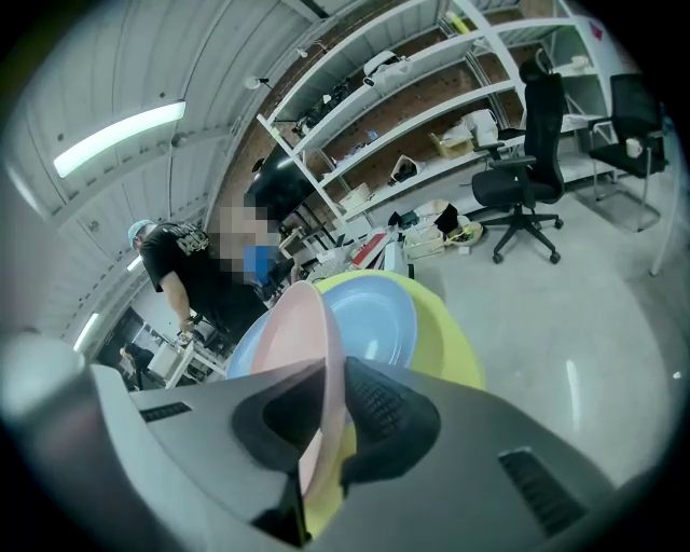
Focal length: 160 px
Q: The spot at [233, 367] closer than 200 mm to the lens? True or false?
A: false
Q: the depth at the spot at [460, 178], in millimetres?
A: Looks like 1382 mm.
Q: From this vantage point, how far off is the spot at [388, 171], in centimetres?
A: The spot at [388, 171] sits about 165.8 cm away.
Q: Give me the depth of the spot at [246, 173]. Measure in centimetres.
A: Approximately 223.4 cm.
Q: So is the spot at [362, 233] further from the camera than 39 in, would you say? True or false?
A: true
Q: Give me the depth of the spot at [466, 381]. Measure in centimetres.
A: Roughly 11.5 cm from the viewpoint.
